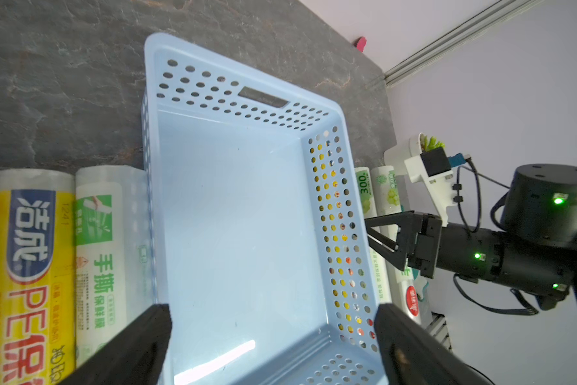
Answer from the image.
Ignoring the half of the frame that the plastic wrap roll located at (113,234) is missing from, which half remains to look at, left or right?
Answer: Left.
Which side of centre, right or left, is the only one the plastic wrap roll located at (113,234) is present in?
Answer: Left.
